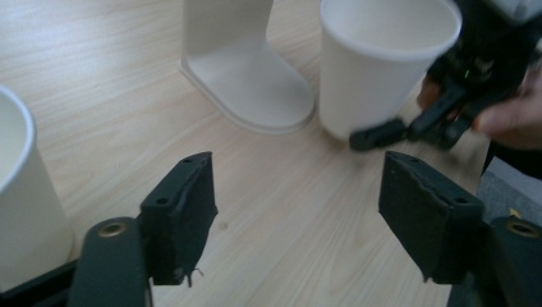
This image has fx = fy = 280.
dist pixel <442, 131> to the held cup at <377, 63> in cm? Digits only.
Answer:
8.9
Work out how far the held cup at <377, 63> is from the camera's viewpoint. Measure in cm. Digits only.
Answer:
16.0
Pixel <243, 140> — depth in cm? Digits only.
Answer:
24.0
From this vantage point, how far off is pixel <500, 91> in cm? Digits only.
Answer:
19.7
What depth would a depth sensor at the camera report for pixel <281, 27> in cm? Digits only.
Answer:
37.1
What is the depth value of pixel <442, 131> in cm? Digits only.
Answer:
20.7
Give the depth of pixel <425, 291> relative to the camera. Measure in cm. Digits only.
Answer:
19.7
